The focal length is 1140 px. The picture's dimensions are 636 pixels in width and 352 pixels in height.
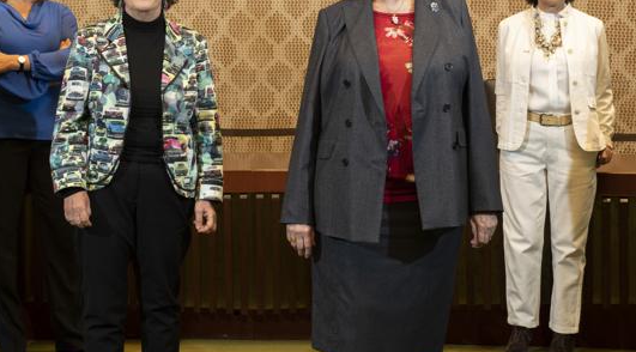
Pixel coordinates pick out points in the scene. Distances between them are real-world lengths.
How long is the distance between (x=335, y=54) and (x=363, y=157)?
0.30 m

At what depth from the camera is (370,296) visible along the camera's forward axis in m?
3.13

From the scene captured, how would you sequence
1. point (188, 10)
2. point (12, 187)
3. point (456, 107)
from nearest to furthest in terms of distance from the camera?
point (456, 107)
point (12, 187)
point (188, 10)

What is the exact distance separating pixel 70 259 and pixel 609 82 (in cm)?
221

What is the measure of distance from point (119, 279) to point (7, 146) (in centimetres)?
118

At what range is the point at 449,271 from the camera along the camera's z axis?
3226mm

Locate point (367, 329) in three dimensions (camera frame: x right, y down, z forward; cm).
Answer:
(13, 41, 314)

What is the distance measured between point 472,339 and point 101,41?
230cm

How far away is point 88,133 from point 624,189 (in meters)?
2.34

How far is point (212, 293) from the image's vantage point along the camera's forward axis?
4832mm

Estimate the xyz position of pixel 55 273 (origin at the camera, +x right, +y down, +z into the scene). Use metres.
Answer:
(-1.02, 0.38, 4.43)

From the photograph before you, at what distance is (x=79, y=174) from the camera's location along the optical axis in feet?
10.7

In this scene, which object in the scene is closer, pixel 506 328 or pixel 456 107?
pixel 456 107

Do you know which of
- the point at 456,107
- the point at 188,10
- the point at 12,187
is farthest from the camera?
the point at 188,10

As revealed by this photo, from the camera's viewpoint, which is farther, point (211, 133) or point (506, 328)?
point (506, 328)

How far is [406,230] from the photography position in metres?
3.12

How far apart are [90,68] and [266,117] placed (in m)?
2.52

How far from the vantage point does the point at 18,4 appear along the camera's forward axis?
14.5 ft

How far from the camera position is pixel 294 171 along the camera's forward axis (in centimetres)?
316

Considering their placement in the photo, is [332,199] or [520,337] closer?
[332,199]

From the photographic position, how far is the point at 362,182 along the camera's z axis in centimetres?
304

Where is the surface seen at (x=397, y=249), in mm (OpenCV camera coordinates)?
(211, 197, 3128)

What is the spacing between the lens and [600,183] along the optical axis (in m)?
4.70
